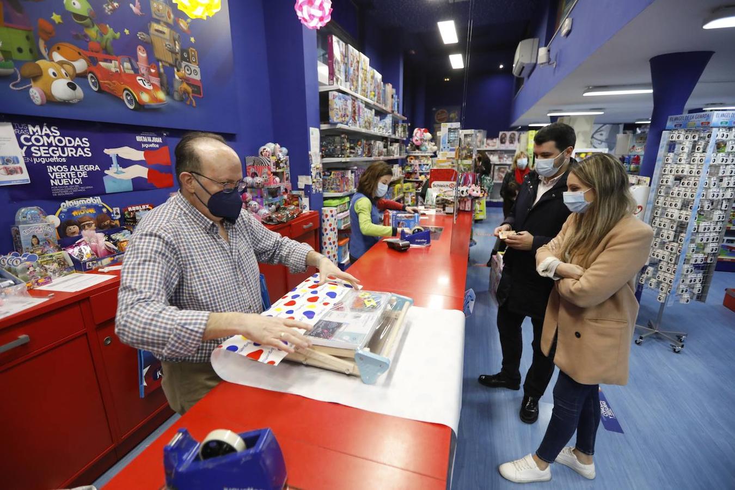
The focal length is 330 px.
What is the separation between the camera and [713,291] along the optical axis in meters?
4.53

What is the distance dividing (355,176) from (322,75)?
5.08 ft

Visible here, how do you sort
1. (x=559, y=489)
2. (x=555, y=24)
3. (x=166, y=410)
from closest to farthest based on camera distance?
(x=559, y=489) < (x=166, y=410) < (x=555, y=24)

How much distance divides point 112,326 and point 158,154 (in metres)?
1.48

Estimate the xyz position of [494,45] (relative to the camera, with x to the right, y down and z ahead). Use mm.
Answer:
(3955, -6208, 10148)

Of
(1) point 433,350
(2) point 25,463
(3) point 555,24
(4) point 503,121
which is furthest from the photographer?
(4) point 503,121

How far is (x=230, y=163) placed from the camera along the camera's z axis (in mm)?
1362

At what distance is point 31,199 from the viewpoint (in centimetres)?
196

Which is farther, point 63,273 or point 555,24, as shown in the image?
point 555,24

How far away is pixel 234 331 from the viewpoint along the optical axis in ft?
3.46

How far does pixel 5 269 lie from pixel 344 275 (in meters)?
1.80

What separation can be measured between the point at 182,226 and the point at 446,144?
529 centimetres

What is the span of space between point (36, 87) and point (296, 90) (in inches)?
97.2

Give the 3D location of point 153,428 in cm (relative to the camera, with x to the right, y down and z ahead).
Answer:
(-146, 126, 223)

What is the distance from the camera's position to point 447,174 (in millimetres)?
5316

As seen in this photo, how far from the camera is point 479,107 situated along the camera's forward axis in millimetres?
11414

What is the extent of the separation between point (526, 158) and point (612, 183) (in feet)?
15.9

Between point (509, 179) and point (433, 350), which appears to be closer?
point (433, 350)

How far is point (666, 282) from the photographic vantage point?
3293mm

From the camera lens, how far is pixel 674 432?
223 centimetres

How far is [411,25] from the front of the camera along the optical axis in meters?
7.51

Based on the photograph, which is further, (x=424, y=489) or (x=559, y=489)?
(x=559, y=489)

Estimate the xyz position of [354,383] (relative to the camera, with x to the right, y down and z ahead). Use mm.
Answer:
(-46, 471, 1114)
